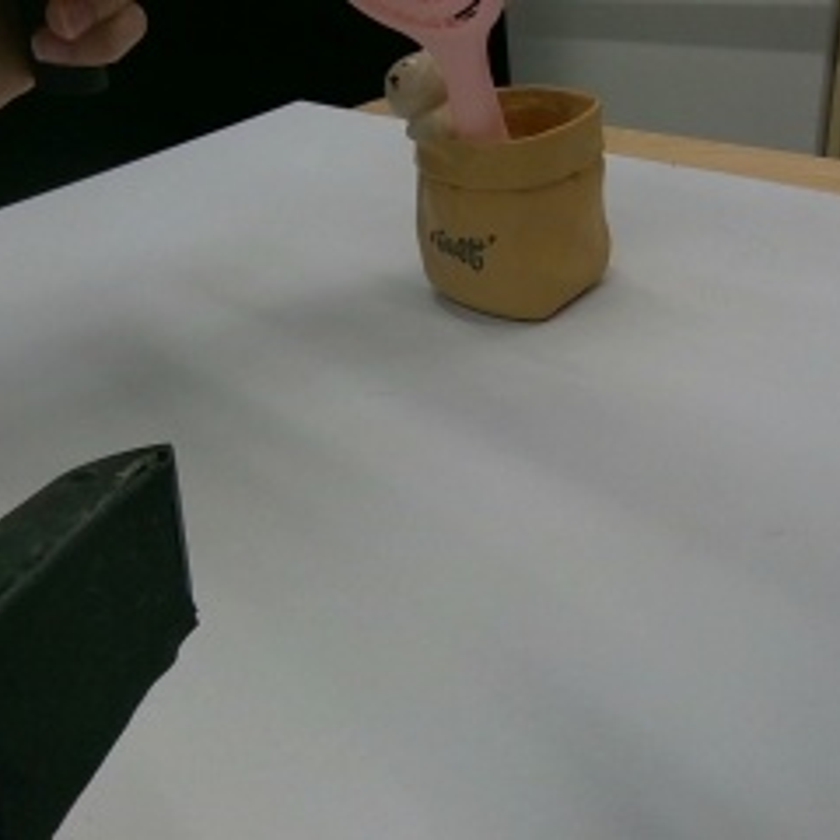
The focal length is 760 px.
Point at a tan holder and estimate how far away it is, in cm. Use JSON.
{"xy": [509, 204], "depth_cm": 28.9}
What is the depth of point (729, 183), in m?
0.412
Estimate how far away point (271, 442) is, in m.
0.278
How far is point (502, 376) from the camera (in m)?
0.292
